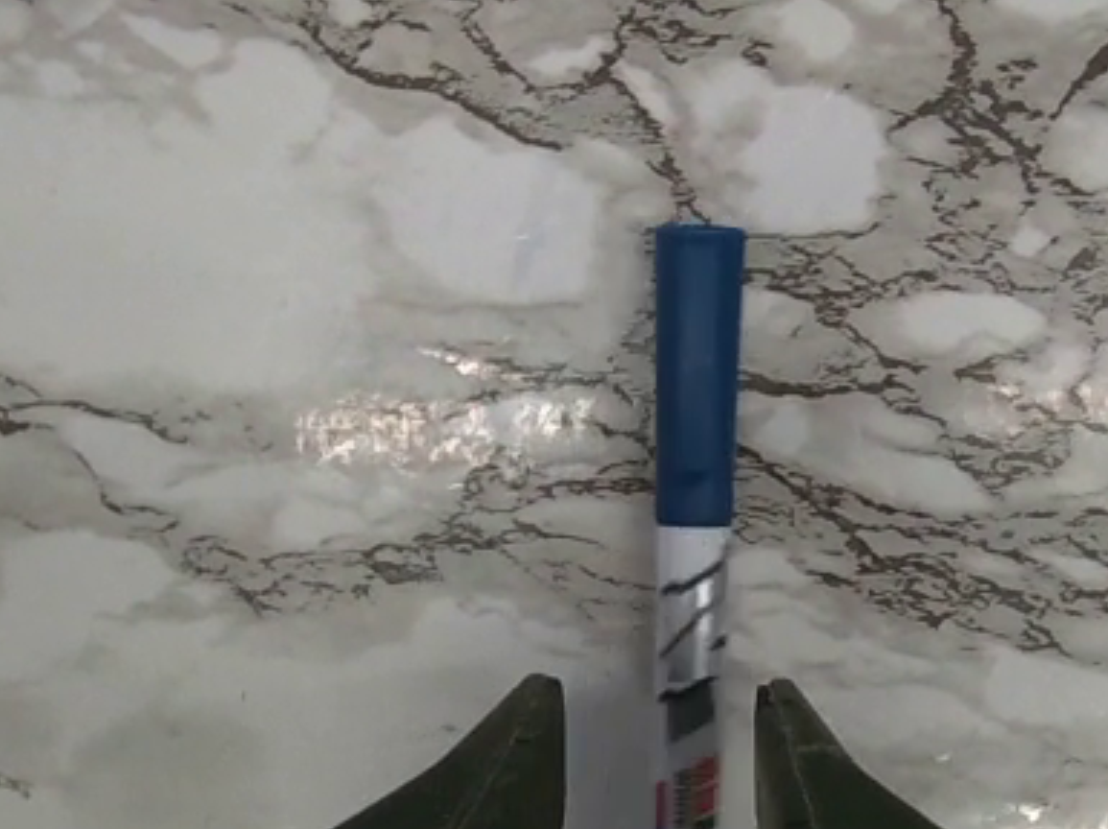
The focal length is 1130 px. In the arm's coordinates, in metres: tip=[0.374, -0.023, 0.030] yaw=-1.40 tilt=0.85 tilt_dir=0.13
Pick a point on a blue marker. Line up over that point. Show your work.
Blue marker: at (697, 260)
Where the gripper would land: (661, 705)
Gap right in the picture ≈ 0.004 m
Gap up in the picture ≈ 0.058 m
Picture right, in the arm's axes = (cos(yaw), sin(yaw)) = (cos(-1.40), sin(-1.40)) = (0.170, -0.985)
Picture up, in the arm's axes = (-sin(yaw), cos(yaw)) = (0.985, 0.170)
Move = gap right × picture right + gap up × picture up = 0.004 × (0.170, -0.985) + 0.058 × (0.985, 0.170) = (0.058, 0.006) m
Goal = tip + move = (0.374, -0.023) + (0.058, 0.006) = (0.432, -0.017) m
Length of the move = √(0.058² + 0.006²) = 0.058 m
Already lined up (within 0.02 m)? 0.058 ≥ 0.02, so no
